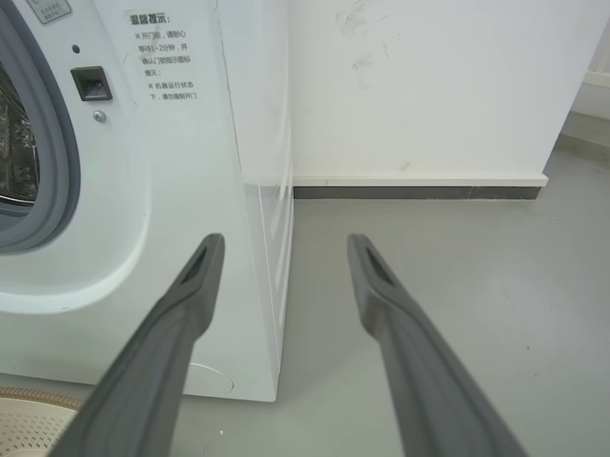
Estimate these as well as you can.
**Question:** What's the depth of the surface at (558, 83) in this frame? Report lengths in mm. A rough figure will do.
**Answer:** 731mm

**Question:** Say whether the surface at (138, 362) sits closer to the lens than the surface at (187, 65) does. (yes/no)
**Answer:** Yes

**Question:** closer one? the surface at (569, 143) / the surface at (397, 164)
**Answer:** The surface at (397, 164)

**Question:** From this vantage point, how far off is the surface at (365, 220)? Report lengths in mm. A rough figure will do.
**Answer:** 863mm

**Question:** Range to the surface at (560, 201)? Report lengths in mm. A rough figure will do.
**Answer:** 914mm

